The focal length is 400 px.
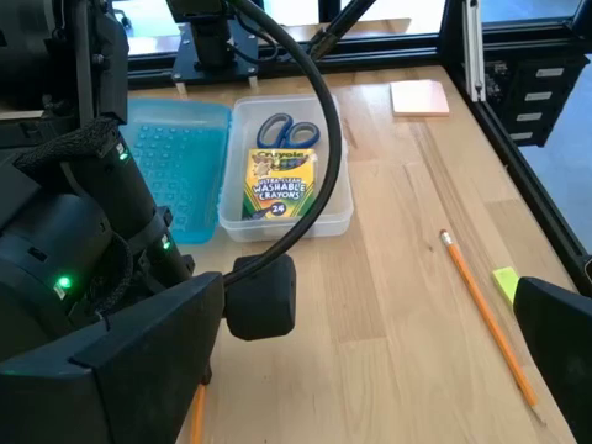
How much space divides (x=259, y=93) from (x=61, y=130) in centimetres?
44.8

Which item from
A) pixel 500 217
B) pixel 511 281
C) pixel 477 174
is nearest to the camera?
pixel 511 281

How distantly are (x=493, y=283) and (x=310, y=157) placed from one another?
0.227 metres

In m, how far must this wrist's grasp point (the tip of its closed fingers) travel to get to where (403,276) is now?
0.279

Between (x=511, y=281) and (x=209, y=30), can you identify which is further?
(x=209, y=30)

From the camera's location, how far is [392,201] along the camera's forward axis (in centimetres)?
43.7

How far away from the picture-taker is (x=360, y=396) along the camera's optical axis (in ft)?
1.003

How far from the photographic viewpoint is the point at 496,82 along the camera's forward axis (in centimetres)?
64.7

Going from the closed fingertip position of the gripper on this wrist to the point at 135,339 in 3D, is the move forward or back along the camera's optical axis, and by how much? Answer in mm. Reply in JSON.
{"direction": "back", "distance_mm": 37}

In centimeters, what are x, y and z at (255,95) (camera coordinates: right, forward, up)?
(-5.7, 59.1, 18.4)

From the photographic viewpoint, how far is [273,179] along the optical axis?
0.420 m

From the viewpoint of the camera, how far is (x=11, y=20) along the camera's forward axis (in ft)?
0.548

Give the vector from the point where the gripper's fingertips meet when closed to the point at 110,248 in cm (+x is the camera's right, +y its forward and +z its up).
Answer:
(-10.4, 8.0, 0.8)

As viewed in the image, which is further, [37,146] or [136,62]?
[136,62]

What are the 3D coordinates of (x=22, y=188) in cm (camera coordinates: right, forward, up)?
(-10.0, 15.6, 1.2)

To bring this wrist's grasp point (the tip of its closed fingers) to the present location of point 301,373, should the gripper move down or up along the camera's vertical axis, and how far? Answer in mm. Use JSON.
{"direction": "down", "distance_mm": 102}

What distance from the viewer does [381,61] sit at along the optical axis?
2.015ft

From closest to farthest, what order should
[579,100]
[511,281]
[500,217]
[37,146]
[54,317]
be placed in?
[54,317] < [37,146] < [511,281] < [500,217] < [579,100]

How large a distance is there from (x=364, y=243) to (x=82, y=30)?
29.6 centimetres

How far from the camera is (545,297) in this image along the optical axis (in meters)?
0.088

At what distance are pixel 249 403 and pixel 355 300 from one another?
124 mm

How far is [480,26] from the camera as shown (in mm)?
544

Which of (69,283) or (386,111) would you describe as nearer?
(69,283)

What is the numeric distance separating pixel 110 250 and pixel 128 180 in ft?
0.116

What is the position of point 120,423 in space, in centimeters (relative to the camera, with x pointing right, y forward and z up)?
(-2.9, 6.8, -3.3)

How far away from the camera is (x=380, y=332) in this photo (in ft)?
1.111

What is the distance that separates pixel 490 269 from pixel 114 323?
1.204 ft
